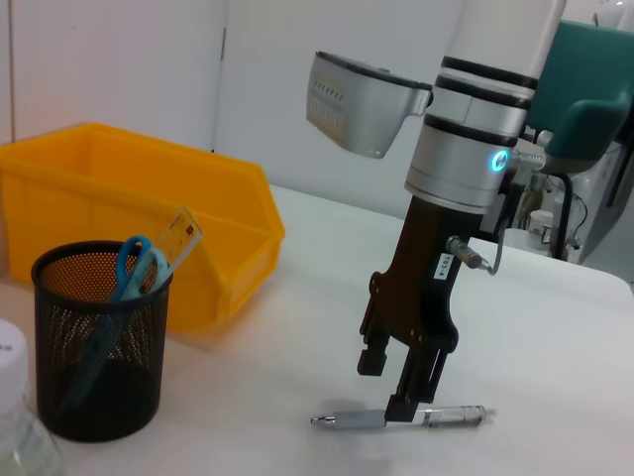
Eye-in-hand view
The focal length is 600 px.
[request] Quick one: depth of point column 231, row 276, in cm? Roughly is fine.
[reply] 48 cm
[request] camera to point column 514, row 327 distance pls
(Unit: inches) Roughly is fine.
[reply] 24 in
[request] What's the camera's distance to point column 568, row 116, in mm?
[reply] 1273 mm
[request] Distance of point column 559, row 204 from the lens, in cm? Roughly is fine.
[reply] 179 cm
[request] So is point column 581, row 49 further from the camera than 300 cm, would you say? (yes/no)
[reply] No
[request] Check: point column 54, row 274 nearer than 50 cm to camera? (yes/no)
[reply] Yes
